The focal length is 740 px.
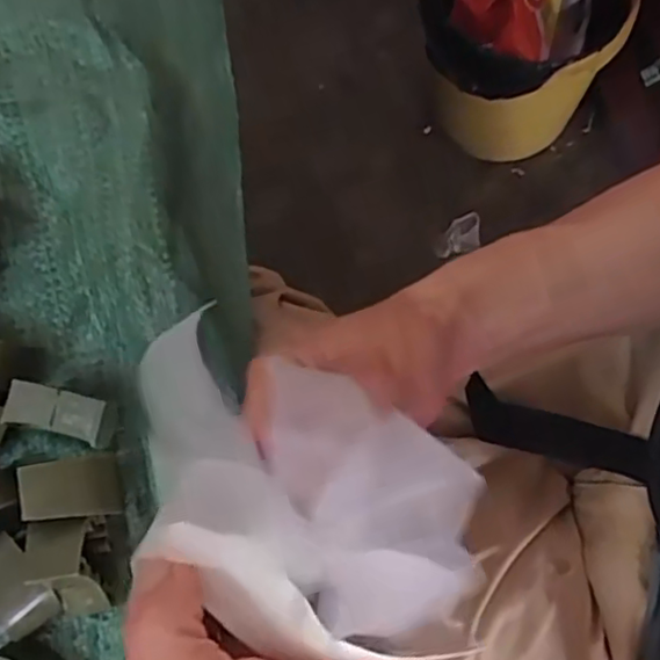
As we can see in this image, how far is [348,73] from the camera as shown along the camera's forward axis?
4.129 ft

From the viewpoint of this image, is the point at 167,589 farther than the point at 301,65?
No

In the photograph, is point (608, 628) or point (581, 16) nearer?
point (608, 628)

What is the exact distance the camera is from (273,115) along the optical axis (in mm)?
1213

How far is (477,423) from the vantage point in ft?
1.38

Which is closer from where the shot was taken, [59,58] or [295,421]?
[295,421]

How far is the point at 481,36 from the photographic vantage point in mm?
1059

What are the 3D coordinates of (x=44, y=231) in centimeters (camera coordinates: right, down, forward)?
(-15.0, -5.2, 40.7)

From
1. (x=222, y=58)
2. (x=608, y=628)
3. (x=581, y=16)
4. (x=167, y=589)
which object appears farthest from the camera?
(x=581, y=16)

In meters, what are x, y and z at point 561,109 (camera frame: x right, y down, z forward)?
(0.345, -0.325, 1.081)

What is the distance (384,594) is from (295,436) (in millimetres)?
60

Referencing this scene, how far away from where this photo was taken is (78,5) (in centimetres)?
42.9

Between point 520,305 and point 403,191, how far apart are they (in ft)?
2.85

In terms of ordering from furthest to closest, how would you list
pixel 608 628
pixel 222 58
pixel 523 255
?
pixel 222 58
pixel 608 628
pixel 523 255

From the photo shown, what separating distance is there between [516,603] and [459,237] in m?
0.81

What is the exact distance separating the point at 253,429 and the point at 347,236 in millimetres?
943

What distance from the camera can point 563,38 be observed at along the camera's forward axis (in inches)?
37.75

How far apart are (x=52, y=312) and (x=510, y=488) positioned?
10.83 inches

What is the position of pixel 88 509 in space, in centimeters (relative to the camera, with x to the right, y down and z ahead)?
(-10.7, 8.1, 33.7)

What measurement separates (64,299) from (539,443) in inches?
10.56

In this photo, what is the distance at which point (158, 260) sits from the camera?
15.09 inches

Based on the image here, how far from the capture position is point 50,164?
0.41m

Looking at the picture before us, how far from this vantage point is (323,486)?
0.811 feet
